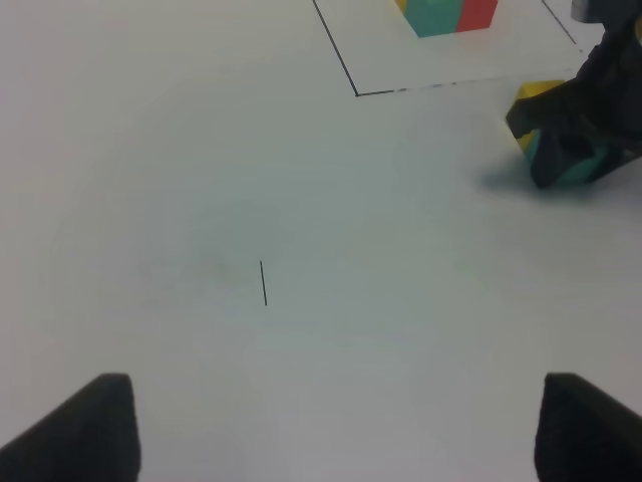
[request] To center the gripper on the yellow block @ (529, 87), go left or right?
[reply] Right
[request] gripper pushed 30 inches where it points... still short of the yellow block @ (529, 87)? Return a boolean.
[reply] False
